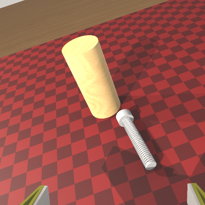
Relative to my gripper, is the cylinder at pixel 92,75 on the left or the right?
Left.

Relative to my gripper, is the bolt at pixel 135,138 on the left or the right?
Right.

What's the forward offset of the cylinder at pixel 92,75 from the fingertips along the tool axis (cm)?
~7.8 cm.

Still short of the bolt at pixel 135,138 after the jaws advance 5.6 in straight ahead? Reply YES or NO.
NO.

